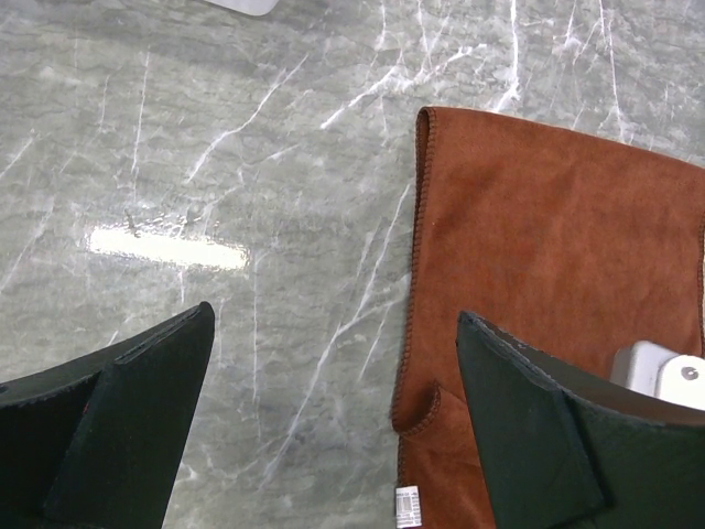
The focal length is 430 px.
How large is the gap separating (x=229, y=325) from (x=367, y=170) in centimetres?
15.0

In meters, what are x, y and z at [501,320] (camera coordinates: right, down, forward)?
(0.117, 0.041, 0.334)

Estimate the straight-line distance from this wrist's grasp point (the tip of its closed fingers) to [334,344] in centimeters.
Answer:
15.9

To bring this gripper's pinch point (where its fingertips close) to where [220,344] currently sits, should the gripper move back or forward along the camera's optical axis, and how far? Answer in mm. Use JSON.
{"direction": "forward", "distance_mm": 134}

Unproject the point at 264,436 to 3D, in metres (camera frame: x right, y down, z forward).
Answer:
(-0.057, 0.113, 0.285)

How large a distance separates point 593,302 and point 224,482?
0.32m

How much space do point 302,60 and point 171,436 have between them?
11.19 inches

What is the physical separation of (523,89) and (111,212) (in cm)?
33.9

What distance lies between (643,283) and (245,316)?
13.47 inches

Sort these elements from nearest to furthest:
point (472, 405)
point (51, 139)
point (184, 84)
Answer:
1. point (472, 405)
2. point (51, 139)
3. point (184, 84)

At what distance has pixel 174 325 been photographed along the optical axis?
12.2cm

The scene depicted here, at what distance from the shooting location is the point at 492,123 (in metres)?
0.35

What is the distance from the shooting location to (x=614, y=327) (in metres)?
0.36

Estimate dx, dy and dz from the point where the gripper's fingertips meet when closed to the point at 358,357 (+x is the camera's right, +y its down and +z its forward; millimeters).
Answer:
(11, 47, 158)

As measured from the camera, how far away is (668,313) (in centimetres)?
38.2

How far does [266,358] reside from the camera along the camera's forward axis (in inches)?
11.43

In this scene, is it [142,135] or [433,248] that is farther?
[433,248]

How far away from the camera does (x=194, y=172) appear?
11.40 inches

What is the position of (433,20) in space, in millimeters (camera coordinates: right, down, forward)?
(68, -204, 353)

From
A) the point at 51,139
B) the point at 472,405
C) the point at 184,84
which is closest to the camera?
the point at 472,405

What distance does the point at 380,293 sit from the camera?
317mm

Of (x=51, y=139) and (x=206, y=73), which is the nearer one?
(x=51, y=139)

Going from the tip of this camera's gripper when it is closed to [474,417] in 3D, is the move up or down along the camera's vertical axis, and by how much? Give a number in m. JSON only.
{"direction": "down", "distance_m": 0.027}

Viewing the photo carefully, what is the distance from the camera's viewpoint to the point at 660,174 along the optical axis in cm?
39.3

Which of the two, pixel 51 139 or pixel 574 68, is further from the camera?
pixel 574 68

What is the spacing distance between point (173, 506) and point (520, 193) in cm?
33.5

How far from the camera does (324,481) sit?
0.962 ft
